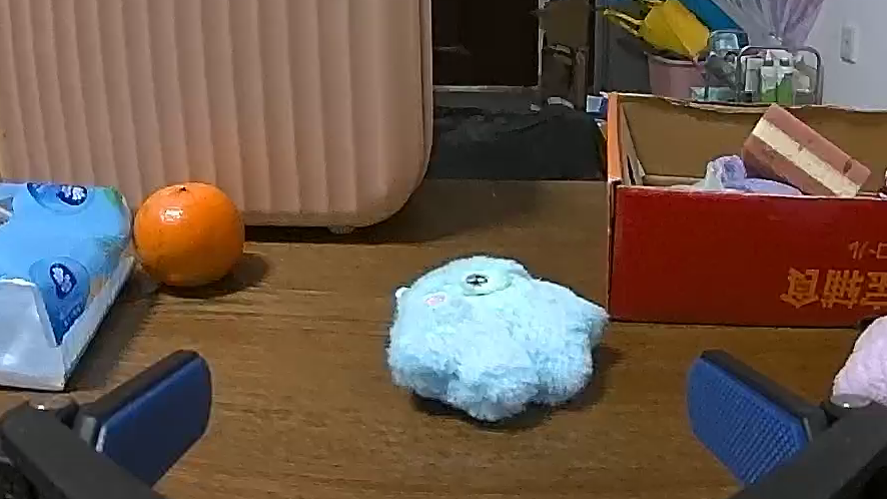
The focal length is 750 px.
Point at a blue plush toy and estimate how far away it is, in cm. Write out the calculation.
Pixel: (486, 338)
Edges: (395, 297), (589, 379)
Size in pixels = sqrt((589 - 395)^2 + (379 - 297)^2) = 211 px
True size ≈ 8.7 cm
Distance from the camera = focal length * true size / size in pixels = 750 * 8.7 / 211 = 30.9 cm
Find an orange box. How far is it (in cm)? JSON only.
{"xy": [692, 257], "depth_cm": 33.8}
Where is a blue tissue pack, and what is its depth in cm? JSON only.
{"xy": [7, 298], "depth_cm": 27.6}
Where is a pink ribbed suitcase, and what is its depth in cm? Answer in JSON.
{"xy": [213, 12], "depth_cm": 41.8}
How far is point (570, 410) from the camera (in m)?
0.288
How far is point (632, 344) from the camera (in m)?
0.336
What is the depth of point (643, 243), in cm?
34.0
